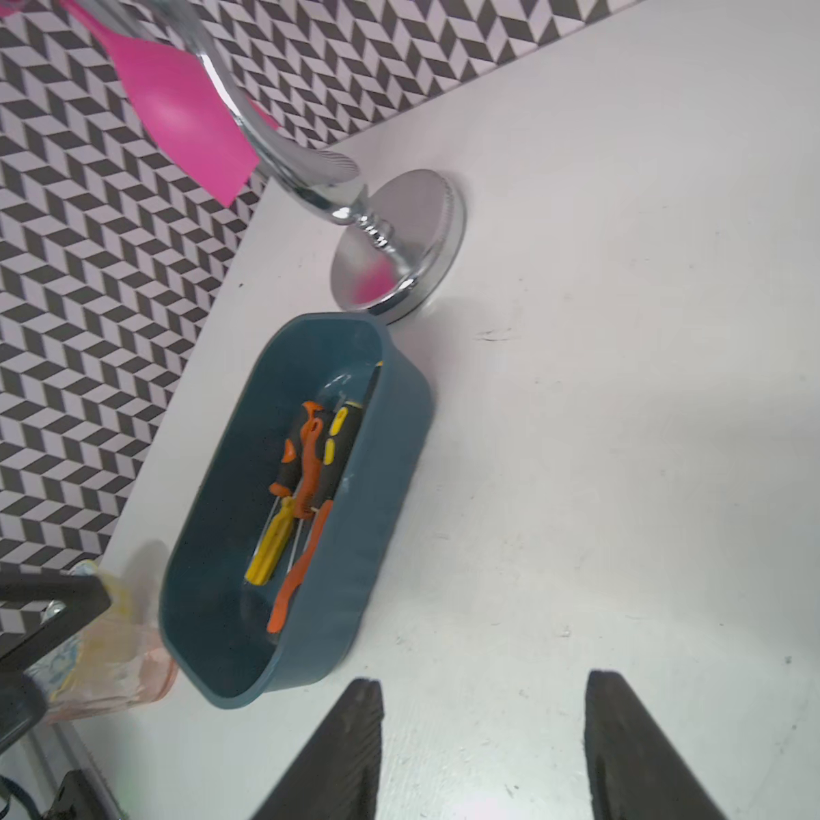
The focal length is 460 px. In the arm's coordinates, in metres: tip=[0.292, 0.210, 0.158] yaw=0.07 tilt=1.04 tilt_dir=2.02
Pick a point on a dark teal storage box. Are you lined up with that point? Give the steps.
Dark teal storage box: at (318, 360)
Going straight down, the gripper lands at: (641, 684)
Error right in the image ≈ -0.218 m
Error up in the image ≈ 0.224 m
Image right, in the arm's axes = (cos(yaw), sin(yaw)) = (cos(0.07), sin(0.07)) = (0.998, 0.070)
Image up, in the arm's axes = (-sin(yaw), cos(yaw)) = (-0.070, 0.998)
Move = error right × image right + error up × image up = -0.218 × (0.998, 0.070) + 0.224 × (-0.070, 0.998) = (-0.233, 0.208) m
Target = tip + move = (0.292, 0.210) + (-0.233, 0.208) = (0.059, 0.418) m
Length of the move = √((-0.233)² + 0.208²) = 0.312 m
Lined up (within 0.02 m)? 0.312 ≥ 0.02, so no
